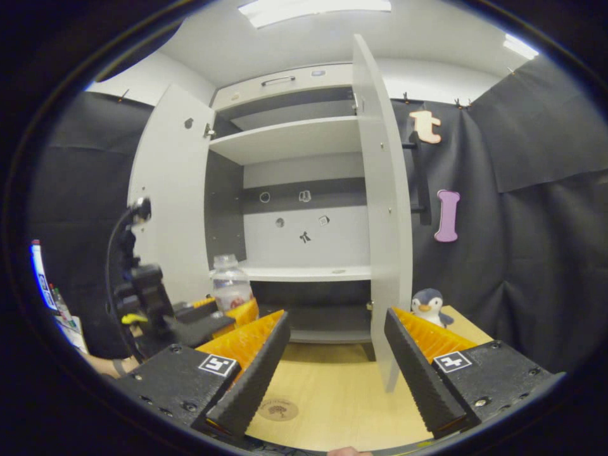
- Who's closer to the camera, the point at <397, 278> or the point at <329, 363>?
- The point at <397, 278>.
- Can you measure the point at <277, 168> to the point at <488, 175>? Use centimeters.
- 109.1 cm.
- How far away from the viewer does the point at <406, 275> sit? Use centimeters.
- 19.2 cm.
- Could you estimate how far the point at <342, 196> is from the camera? Use centimeters.
- 71.9 cm.
- What's the camera's distance to the point at <422, 238>? Use centimeters.
- 89.1 cm.
